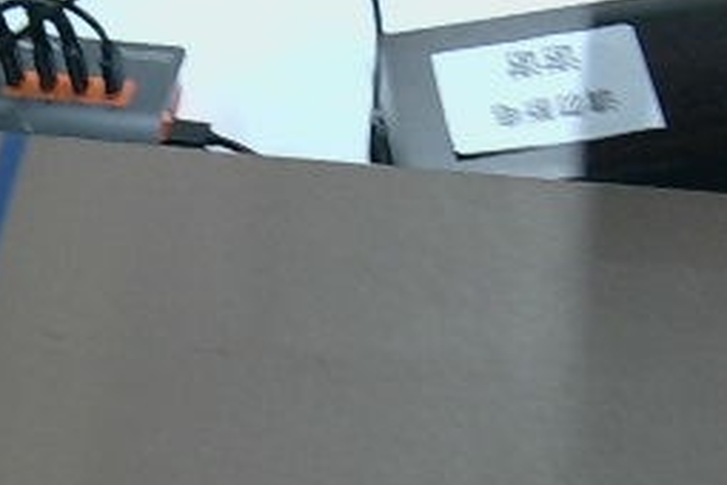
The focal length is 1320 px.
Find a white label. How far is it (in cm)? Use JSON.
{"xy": [557, 89], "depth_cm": 50.9}
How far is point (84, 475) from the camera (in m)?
0.431
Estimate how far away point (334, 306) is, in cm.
44.9
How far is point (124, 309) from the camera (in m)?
0.454
